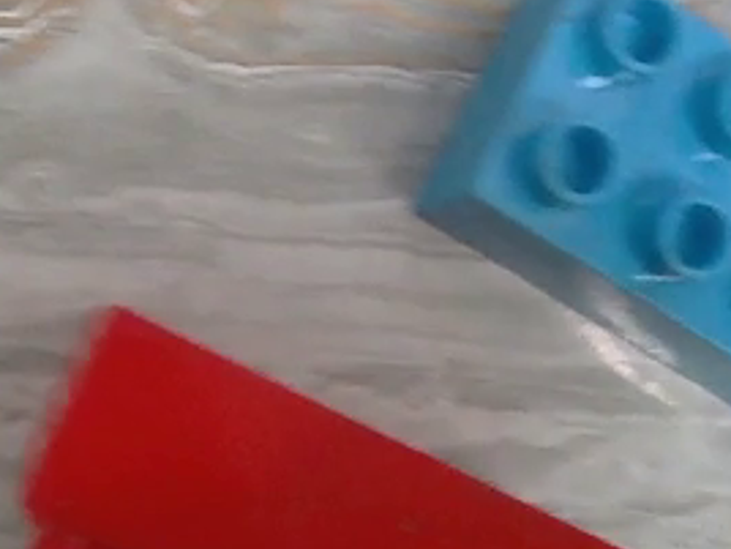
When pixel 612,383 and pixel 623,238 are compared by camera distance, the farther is pixel 612,383.
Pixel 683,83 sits 0.123 m from the camera.
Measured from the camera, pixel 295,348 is 0.128 m away.
